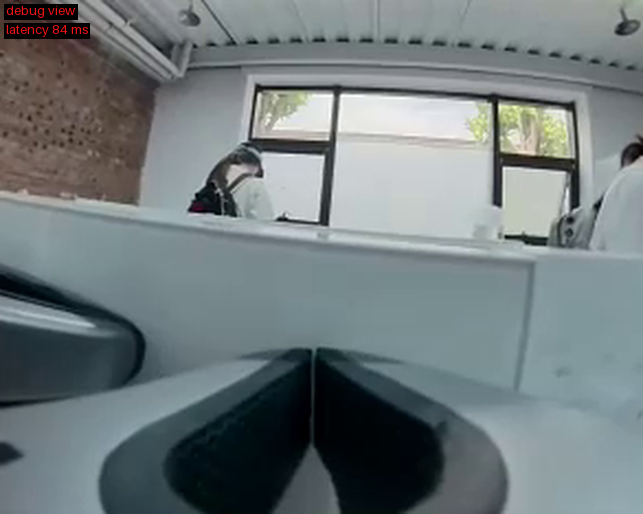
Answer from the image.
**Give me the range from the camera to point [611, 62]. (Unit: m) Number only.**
2.34

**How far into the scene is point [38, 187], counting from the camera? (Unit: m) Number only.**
2.11

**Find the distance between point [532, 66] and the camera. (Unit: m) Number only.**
2.54

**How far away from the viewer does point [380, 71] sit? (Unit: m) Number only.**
2.90

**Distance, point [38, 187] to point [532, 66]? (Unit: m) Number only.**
4.54

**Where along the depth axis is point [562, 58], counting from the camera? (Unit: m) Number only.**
2.47

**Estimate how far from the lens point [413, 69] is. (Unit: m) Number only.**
2.83

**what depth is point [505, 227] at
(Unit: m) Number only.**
3.05

